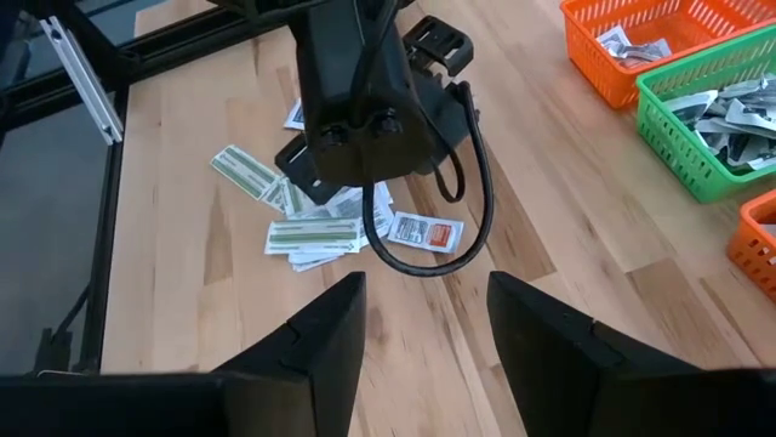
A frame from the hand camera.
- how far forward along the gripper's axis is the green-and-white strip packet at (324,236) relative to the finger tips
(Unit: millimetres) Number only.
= 237
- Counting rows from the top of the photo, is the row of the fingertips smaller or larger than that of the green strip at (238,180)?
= Larger
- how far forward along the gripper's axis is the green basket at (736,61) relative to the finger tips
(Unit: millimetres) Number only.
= 257
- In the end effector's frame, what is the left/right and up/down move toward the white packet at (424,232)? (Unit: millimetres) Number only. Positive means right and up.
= [16, -78]
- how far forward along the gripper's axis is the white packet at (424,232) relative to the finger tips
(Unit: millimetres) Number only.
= 226
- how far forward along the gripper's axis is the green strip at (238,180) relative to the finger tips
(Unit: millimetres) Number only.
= 313
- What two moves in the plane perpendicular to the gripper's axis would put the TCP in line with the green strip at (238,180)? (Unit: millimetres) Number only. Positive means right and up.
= [-180, -53]
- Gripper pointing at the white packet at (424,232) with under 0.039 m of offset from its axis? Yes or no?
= No
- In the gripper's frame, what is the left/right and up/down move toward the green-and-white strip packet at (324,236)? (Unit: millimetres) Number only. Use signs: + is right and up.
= [-76, -86]
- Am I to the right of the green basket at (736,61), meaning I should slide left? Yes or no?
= No
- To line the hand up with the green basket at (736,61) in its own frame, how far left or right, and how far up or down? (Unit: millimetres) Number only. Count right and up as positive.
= [276, 65]
